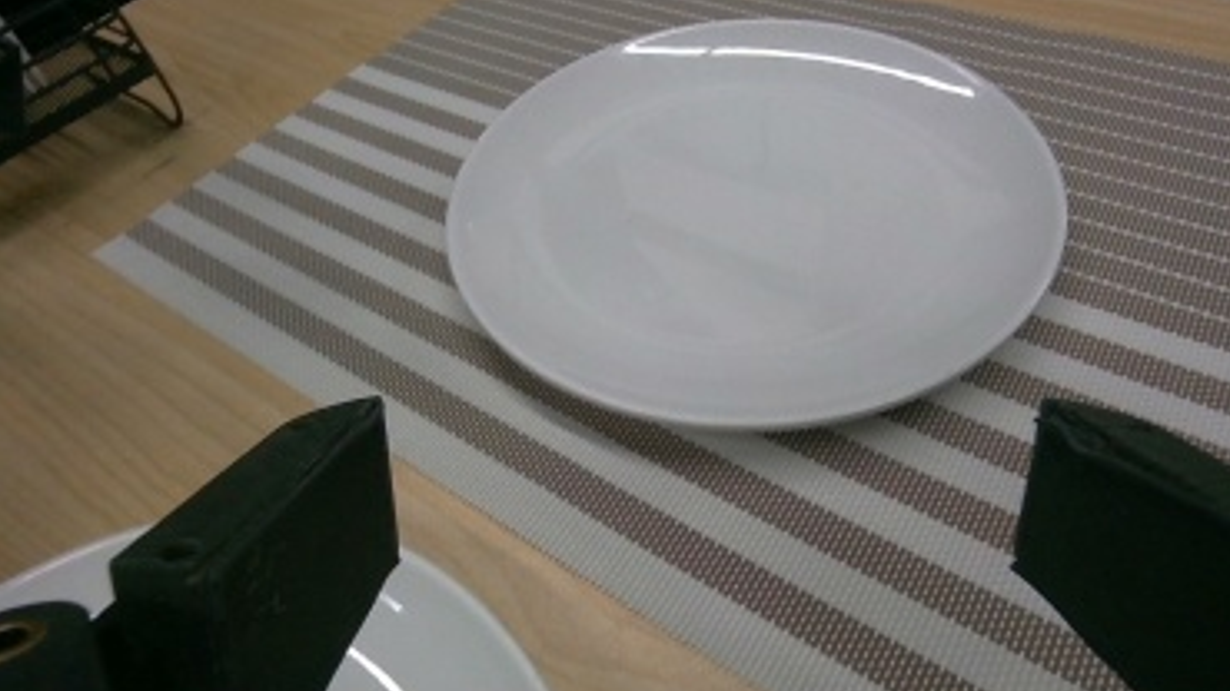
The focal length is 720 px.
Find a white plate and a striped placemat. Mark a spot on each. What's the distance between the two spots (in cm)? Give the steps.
White plate: pixel (756, 210), depth ≈ 25.5 cm
Striped placemat: pixel (1205, 184), depth ≈ 24.4 cm
Gap across the image ≈ 15.2 cm
Depth gap = 25.5 − 24.4 = 1.1 cm
Total distance = √(gap across the image² + depth gap²) = √(15.2² + 1.1²) = 15.2 cm
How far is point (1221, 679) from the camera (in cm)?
6.8
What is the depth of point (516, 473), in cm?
20.6
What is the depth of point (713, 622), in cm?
17.5
